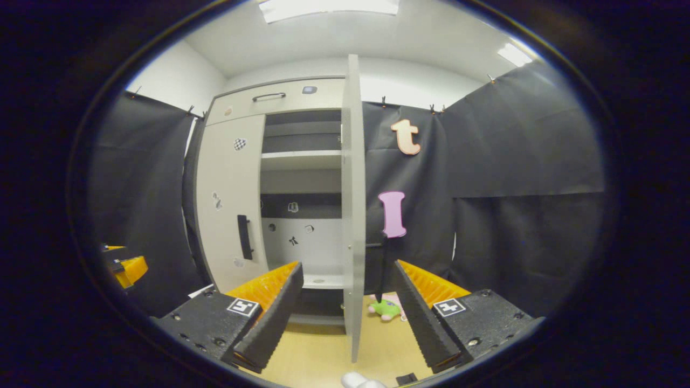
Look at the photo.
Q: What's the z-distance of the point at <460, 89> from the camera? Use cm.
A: Estimated at 108.3 centimetres.
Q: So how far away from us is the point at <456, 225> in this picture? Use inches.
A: 38.0 inches or so.
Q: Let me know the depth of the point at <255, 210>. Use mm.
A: Around 426 millimetres.
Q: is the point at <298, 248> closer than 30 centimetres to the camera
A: no
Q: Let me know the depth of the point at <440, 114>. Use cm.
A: Approximately 104.4 centimetres.
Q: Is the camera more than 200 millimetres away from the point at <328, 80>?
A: yes
